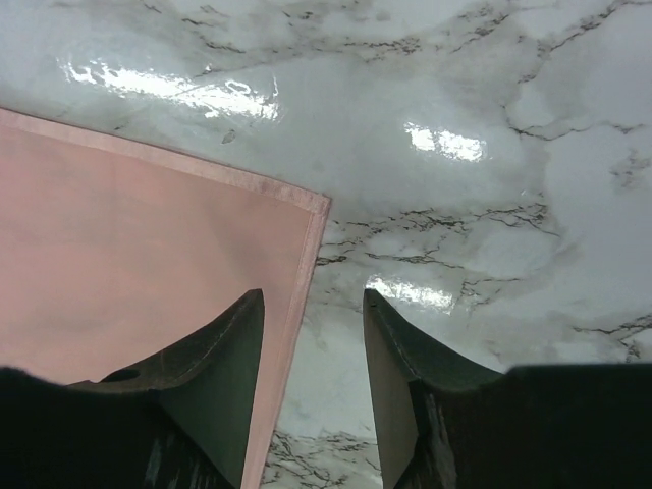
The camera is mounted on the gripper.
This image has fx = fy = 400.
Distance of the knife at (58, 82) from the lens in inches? No knife visible
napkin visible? Yes
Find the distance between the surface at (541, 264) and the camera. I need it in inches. 7.6 inches
